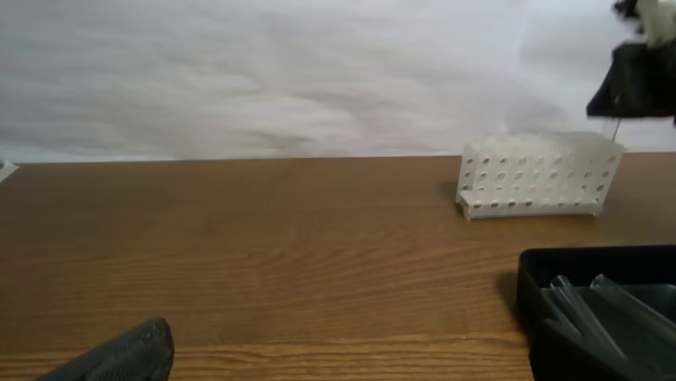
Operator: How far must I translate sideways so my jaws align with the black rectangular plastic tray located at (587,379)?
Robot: 4.8cm right
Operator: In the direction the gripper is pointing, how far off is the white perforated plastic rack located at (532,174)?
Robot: 36.1cm
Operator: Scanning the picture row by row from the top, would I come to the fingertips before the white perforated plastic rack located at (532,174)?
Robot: no
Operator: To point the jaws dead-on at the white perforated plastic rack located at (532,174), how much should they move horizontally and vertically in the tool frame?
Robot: 20.1cm right / 9.2cm down
